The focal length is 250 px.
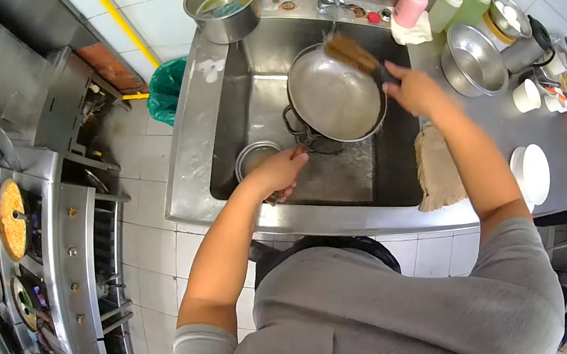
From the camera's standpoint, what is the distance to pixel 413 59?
0.58 m

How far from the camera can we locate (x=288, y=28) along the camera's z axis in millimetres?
774

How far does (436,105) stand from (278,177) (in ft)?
0.98

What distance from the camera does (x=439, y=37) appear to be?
0.59 meters

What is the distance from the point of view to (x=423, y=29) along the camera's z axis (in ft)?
1.94

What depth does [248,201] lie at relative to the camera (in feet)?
1.29

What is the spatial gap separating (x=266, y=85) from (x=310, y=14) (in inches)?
16.76

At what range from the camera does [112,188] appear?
58.29 inches

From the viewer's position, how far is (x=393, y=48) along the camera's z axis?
628 millimetres

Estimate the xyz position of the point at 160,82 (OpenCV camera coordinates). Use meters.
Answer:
(-0.588, -0.440, 1.008)

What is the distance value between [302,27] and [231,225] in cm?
74.0

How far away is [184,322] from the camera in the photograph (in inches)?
12.11

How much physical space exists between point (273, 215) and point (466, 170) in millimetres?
454

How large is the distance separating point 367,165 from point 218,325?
0.76 metres

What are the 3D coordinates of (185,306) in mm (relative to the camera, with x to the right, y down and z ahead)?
(-150, 203, 322)

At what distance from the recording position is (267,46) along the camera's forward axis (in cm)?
83.2

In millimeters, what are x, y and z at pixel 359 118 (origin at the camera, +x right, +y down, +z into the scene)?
(221, -167, 674)
